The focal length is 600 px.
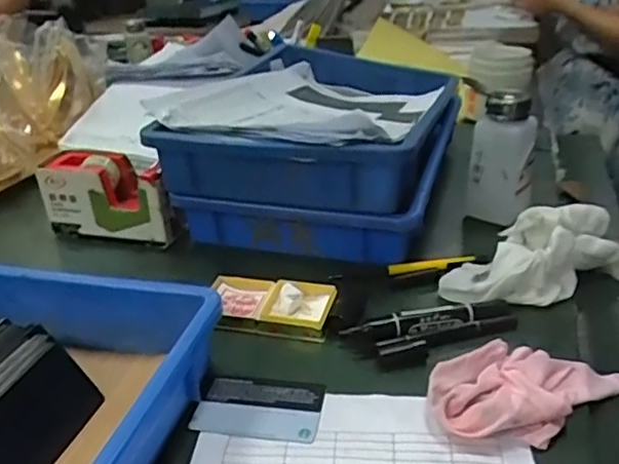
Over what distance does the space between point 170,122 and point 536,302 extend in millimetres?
353

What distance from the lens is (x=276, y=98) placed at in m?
0.676

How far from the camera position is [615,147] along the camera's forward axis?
122.1cm

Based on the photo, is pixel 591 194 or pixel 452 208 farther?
pixel 591 194

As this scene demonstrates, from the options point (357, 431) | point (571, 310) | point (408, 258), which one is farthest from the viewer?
point (408, 258)

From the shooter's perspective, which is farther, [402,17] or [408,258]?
[402,17]

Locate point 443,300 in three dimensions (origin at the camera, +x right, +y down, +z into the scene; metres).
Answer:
(0.112, 0.057, 0.500)

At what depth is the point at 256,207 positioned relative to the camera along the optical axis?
545 millimetres

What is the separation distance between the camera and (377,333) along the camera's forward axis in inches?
17.88

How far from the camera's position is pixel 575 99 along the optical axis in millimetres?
1195

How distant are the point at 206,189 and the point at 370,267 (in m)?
0.163

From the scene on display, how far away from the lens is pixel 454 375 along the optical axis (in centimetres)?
39.9

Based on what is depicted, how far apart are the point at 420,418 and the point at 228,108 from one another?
0.365 meters

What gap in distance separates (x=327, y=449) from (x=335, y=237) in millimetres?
208

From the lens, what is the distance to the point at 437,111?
0.622m

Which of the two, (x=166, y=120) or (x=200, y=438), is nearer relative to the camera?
(x=200, y=438)

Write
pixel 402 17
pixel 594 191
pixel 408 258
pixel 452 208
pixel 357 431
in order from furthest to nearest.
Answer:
pixel 402 17 → pixel 594 191 → pixel 452 208 → pixel 408 258 → pixel 357 431

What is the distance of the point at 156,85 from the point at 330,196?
44.0 cm

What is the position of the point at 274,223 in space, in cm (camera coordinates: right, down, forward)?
(-3.2, -0.8, 55.1)

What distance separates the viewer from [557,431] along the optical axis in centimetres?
37.0

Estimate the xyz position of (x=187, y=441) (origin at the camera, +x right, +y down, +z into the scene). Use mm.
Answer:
(-79, 135, 387)

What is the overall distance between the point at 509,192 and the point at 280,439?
1.089 feet

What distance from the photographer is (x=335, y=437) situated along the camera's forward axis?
0.384 metres
